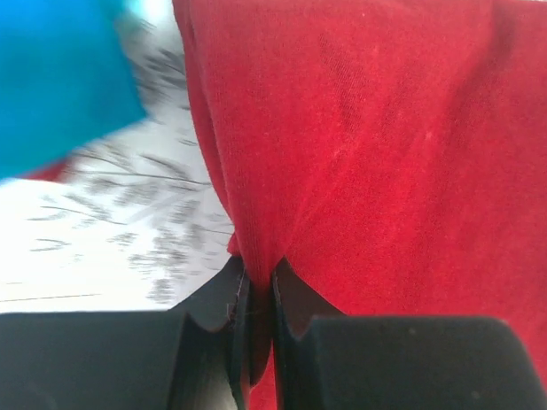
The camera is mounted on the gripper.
What is the depth value of the spot at <502, 305> (cm)? Answer: 21.5
What is the depth value of the spot at <3, 251> (cm)? Answer: 18.7
What is the depth value of the spot at <323, 257> (cm)? Answer: 16.9
What is the depth value of the spot at <353, 143> (cm)? Answer: 16.4
